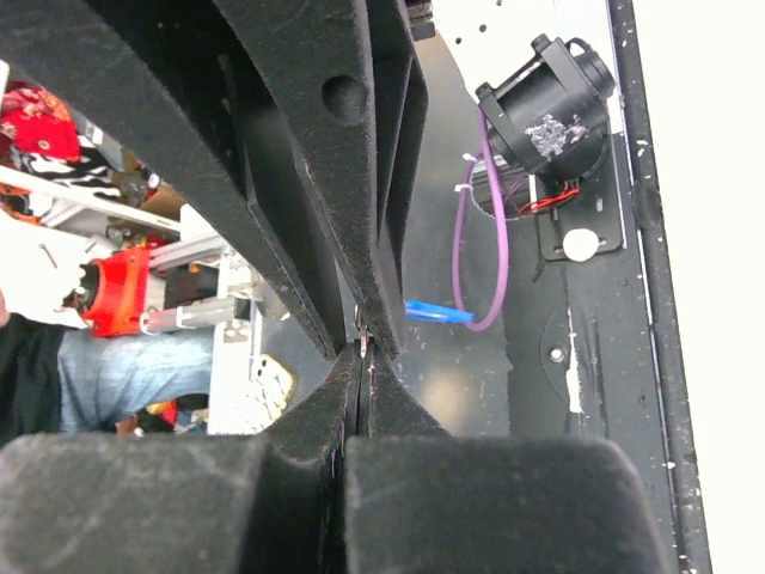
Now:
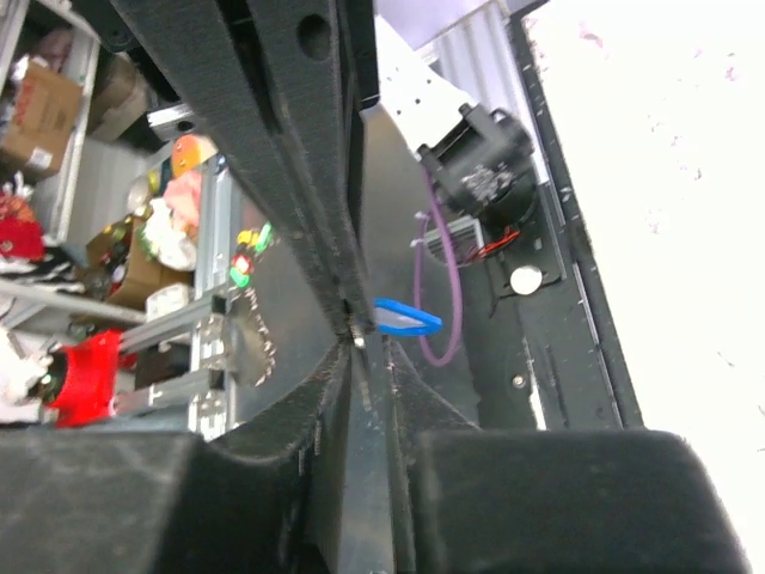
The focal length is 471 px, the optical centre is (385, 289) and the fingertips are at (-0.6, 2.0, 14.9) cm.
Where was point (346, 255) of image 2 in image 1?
[375, 303]
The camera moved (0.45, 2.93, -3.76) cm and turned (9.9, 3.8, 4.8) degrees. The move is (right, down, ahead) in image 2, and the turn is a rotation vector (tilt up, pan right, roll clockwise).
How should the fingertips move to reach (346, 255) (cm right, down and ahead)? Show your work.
Match in image 1: (375, 303)
Lens distortion: small
Without the rotation = (375, 303) rotated by (-9.9, -3.8, -4.8) degrees = (348, 388)
Shift in y = 388 - 255 = 133 px
Pixels from centre = 388 - 289 = 99 px
Depth = (focal length · move down - pixels from centre · move ahead) / shift = (471 · 2.93 - 99 · (-3.76)) / 133 = (1380.03 - (-372.24)) / 133 = 1752.27 / 133 = 13.2 cm
Right of the camera = (x - centre x) · depth / focal length = (346 - 385) · 13.2 / 471 = -1.1 cm
Down from the camera = (y - centre y) · depth / focal length = (255 - 289) · 13.2 / 471 = -1.0 cm
Offset = (right, down, depth) - fingertips = (-1.1, -1.0, 13.2) - (-0.6, 2.0, 14.9) = (-0.5, -3.0, -1.7) cm
Would the fingertips close on that exact spot? no
